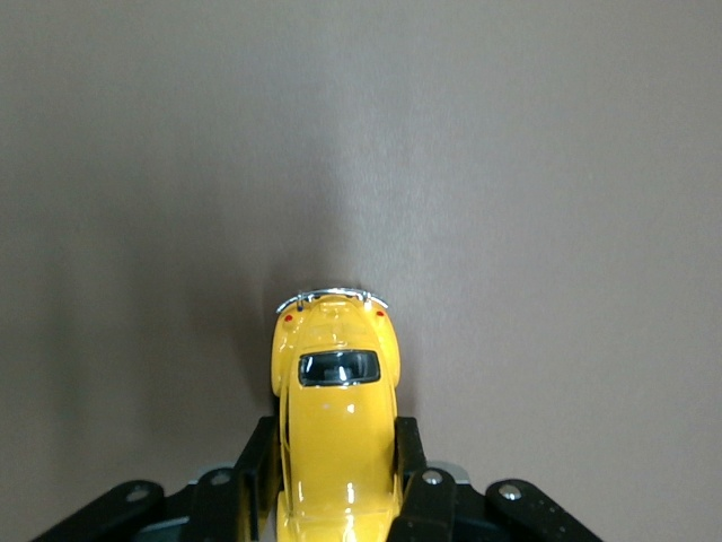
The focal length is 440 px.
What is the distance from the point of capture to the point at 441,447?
0.548ft

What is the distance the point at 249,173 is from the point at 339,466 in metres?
0.10

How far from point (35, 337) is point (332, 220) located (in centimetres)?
11.0

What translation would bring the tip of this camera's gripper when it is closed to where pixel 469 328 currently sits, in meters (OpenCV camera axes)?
(0.051, -0.042, 0.003)

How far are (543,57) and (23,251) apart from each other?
0.20m

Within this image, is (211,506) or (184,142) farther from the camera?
(184,142)

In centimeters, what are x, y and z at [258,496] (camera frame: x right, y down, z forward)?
(-3.1, 6.5, 12.8)

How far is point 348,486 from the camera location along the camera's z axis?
0.429 feet

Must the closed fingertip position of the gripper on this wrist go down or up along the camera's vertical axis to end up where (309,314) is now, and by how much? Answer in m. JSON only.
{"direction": "up", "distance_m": 0.050}

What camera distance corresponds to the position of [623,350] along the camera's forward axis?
6.92 inches

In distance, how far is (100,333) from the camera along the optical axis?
152 millimetres

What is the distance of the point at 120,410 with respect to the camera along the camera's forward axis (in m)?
0.15

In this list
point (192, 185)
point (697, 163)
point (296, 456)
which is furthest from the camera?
point (697, 163)

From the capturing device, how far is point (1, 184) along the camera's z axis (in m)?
0.14

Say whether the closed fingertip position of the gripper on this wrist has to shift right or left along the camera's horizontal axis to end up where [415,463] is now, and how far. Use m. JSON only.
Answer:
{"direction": "right", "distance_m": 0.025}

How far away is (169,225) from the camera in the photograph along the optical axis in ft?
0.50

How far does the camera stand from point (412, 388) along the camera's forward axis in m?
0.17

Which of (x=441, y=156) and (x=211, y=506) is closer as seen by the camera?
(x=211, y=506)

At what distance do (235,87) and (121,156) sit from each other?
4.5 centimetres

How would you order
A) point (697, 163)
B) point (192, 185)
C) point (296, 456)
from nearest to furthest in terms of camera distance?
point (296, 456) < point (192, 185) < point (697, 163)

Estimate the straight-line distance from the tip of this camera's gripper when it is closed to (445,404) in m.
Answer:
0.04

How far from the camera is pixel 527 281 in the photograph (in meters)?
0.17

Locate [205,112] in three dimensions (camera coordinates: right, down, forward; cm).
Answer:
(-5.5, -5.6, 15.0)

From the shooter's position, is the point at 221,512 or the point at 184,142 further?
the point at 184,142

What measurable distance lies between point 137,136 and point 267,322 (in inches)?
3.07

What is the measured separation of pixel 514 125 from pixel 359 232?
0.232ft

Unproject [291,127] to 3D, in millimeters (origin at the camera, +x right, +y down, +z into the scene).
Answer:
(-26, -52, 154)
